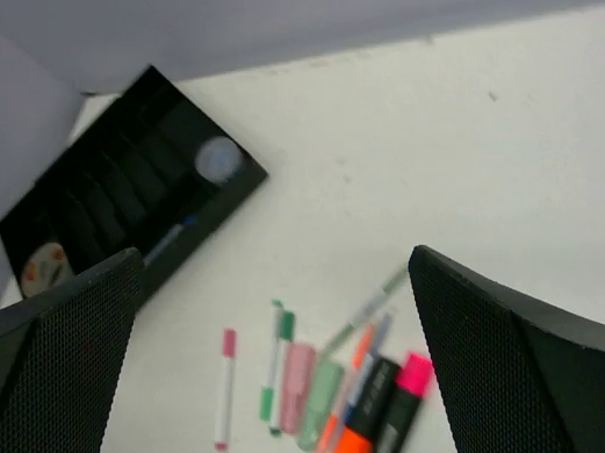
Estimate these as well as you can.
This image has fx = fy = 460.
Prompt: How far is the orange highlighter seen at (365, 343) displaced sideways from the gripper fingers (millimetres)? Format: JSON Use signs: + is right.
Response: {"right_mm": 85}

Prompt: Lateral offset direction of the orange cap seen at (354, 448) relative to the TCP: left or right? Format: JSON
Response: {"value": "right"}

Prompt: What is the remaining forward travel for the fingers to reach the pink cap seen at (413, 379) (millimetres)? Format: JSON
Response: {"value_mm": 51}

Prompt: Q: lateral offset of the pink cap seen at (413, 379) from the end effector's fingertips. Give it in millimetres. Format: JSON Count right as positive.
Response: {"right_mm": 121}

